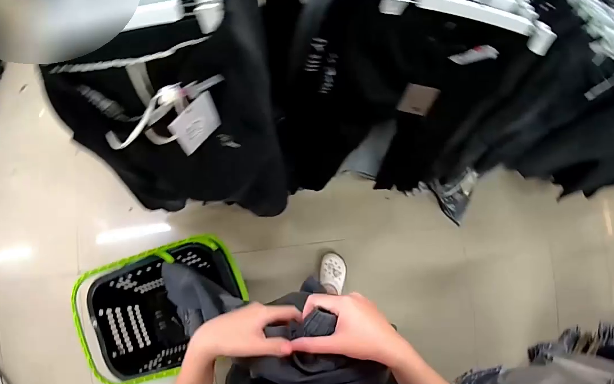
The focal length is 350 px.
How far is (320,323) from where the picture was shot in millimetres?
348

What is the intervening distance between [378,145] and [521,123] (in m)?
0.55

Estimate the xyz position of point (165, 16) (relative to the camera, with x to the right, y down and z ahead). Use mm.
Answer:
(-177, -238, 393)

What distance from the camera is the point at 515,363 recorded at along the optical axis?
1288 millimetres

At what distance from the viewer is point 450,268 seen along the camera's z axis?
1.40 metres

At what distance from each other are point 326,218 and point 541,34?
1.16m

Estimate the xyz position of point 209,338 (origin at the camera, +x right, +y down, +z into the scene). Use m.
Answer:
(-0.109, 0.159, 0.354)

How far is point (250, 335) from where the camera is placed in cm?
35.2

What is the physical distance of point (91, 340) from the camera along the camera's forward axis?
2.923ft

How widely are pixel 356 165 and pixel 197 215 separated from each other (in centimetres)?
71.2

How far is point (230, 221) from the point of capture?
1513mm

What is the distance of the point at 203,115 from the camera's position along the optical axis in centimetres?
56.9

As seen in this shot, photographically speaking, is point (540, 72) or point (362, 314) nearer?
point (362, 314)

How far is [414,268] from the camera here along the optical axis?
1.42 metres

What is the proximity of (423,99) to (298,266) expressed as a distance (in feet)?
3.36

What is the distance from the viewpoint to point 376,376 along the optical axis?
374 millimetres

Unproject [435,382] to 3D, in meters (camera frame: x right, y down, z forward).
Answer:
(0.150, 0.208, 0.334)

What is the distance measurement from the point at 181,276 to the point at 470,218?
1.28 meters

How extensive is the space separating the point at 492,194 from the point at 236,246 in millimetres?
1231
